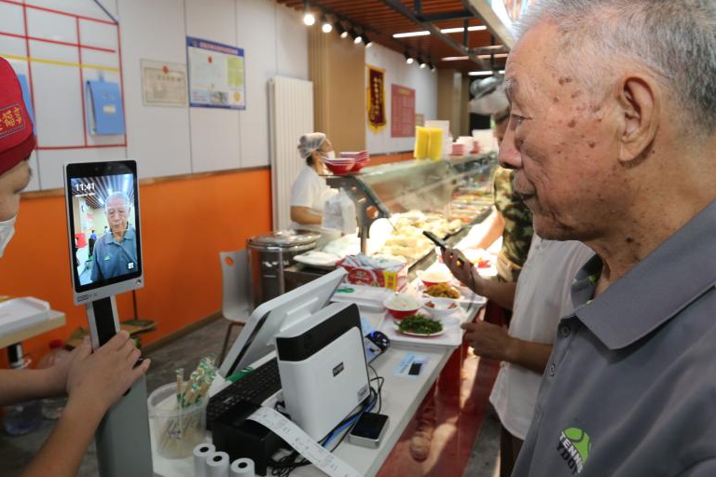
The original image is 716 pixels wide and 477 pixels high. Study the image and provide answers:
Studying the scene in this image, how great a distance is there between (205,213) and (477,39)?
620 cm

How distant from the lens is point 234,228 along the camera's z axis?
18.7ft

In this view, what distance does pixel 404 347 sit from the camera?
7.45 ft

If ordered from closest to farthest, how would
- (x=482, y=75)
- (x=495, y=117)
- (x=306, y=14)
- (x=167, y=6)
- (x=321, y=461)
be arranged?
(x=321, y=461), (x=495, y=117), (x=167, y=6), (x=306, y=14), (x=482, y=75)

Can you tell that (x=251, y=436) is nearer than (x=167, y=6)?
Yes

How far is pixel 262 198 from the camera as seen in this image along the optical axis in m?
6.12

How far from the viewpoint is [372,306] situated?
2604 millimetres

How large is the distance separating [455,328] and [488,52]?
4552 mm

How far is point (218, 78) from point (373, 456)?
471 centimetres

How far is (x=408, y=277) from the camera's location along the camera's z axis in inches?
130

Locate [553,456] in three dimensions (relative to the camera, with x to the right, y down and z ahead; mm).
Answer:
(328, 364, 867)

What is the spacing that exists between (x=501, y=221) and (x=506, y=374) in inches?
83.4

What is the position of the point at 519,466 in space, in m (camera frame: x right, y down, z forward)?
(0.32, 0.45, 1.02)

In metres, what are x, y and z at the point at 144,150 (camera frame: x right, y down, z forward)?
(-2.02, -0.84, 4.45)

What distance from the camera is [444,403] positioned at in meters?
2.88

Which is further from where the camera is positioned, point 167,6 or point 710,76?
point 167,6

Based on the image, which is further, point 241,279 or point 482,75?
point 482,75

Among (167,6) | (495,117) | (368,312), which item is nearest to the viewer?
(368,312)

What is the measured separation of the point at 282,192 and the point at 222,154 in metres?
1.16

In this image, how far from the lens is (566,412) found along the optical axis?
0.86m

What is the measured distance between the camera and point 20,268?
11.4ft

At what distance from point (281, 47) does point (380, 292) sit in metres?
4.57

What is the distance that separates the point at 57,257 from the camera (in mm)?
3714
